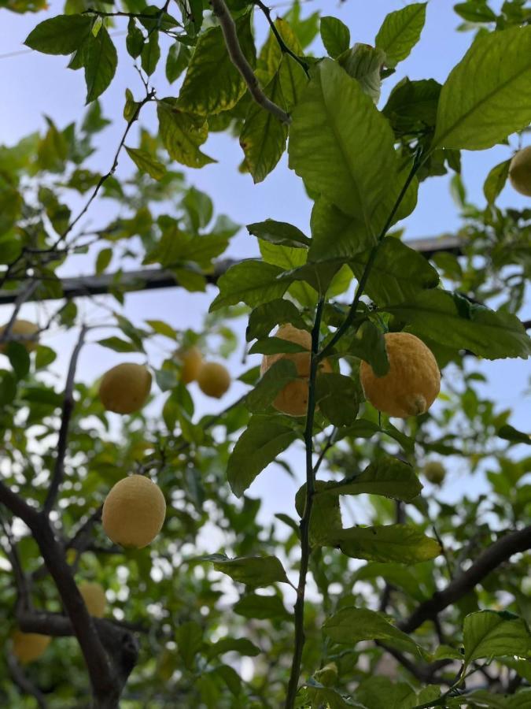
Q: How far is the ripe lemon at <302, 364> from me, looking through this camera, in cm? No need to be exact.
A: 84
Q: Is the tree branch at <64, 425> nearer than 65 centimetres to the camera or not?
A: no
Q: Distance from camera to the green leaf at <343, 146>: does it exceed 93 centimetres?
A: no
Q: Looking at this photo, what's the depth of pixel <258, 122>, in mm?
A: 924
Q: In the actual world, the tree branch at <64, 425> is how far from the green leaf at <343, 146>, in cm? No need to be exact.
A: 75
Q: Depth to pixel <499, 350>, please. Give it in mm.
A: 736
